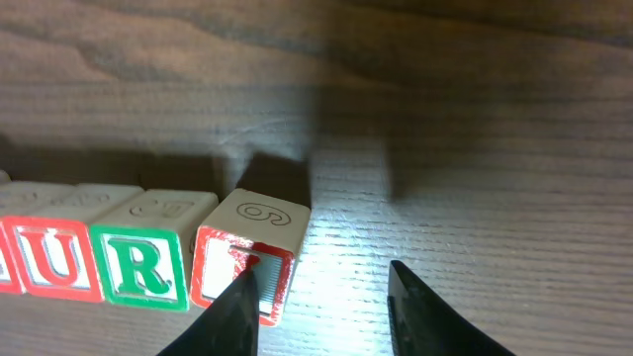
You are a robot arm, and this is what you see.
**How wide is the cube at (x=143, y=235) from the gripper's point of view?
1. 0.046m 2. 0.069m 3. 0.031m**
3

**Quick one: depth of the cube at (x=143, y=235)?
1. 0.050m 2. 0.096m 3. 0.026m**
2

